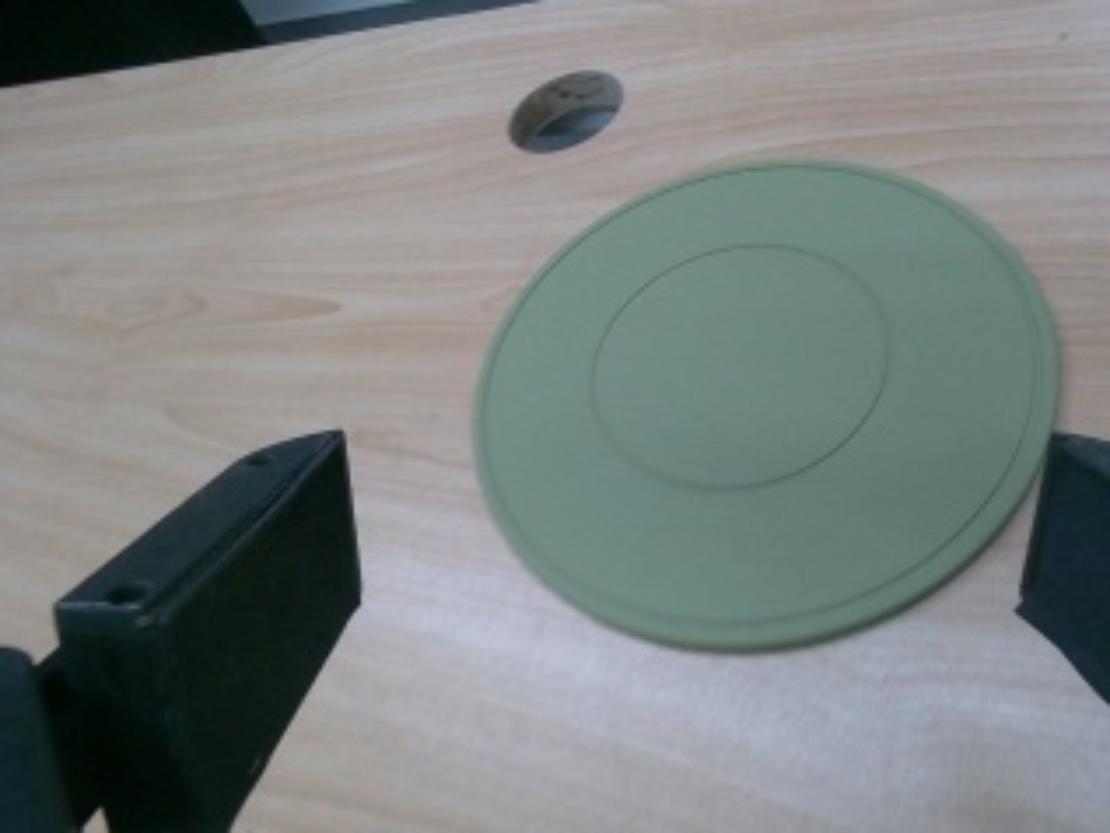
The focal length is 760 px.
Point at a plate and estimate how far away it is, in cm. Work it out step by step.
Location: (768, 400)
Endpoints: (477, 407), (1055, 407)
Size in pixels = 1055 - 477 = 578 px
Actual size ≈ 15.5 cm
Depth = focal length × actual size / size in pixels = 760 × 15.5 / 578 = 20.4 cm
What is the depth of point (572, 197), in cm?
27.8
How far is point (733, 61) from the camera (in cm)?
29.3
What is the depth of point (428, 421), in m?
0.24
